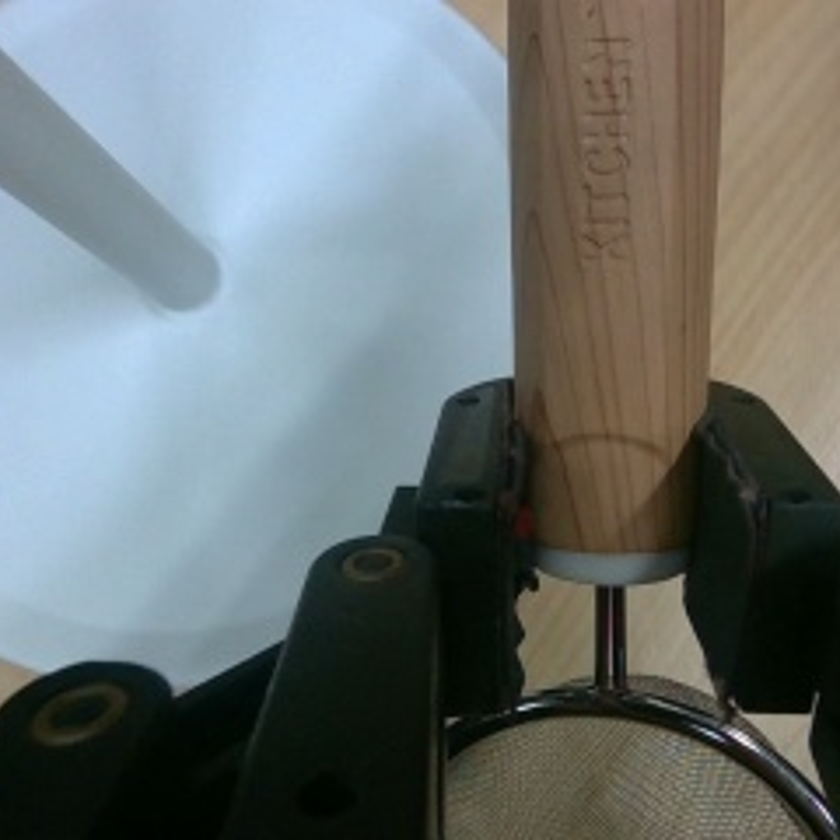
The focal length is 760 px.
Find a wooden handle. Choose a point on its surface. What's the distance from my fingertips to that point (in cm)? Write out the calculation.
Where the fingertips would meet: at (593, 471), depth ≈ 11.4 cm
Wooden handle: at (614, 61), depth ≈ 8.1 cm
Ahead = object depth − fingertip depth = 8.1 − 11.4 = -3.3 cm
Right of the fingertips ≈ 0.0 cm
Down from the fingertips ≈ -4.6 cm
Total distance = √(ahead² + right² + down²) = √((-3.3)² + 0.0² + (-4.6)²) = 5.7 cm
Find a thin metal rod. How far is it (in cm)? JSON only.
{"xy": [607, 593], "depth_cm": 9.8}
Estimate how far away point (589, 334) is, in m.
0.088
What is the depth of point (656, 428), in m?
0.091
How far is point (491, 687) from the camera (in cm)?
7.9
